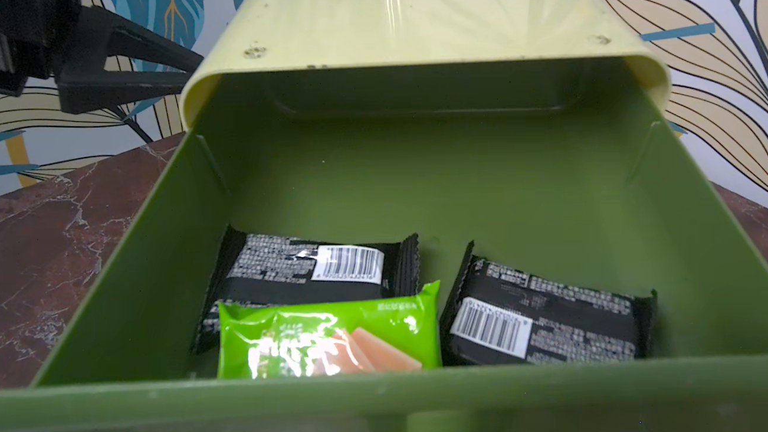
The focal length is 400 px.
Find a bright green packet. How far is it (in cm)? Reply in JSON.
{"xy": [275, 340], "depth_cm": 12.3}
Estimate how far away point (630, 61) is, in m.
0.176
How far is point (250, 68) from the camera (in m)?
0.151
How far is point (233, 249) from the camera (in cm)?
16.0
